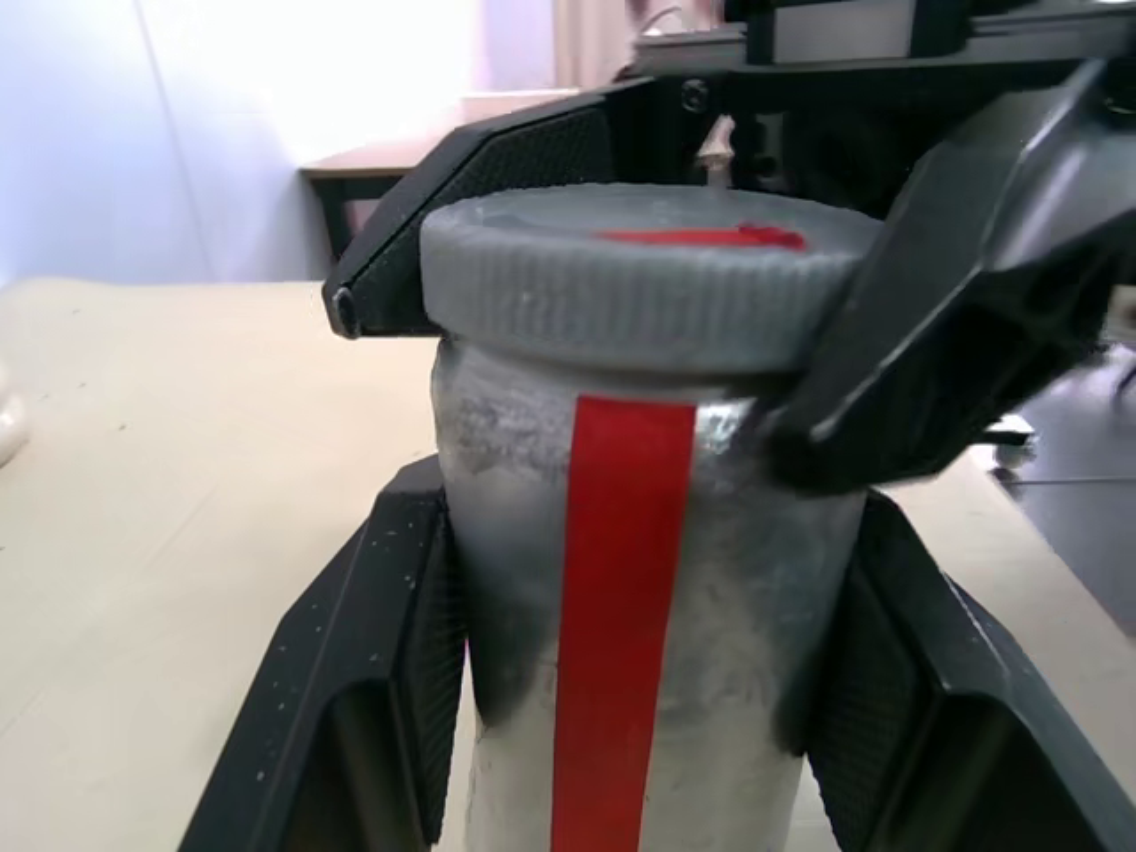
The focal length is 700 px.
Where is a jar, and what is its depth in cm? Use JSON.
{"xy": [622, 586], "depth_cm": 6.1}
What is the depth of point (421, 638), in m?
0.065
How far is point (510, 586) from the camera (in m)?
0.067
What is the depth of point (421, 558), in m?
0.069
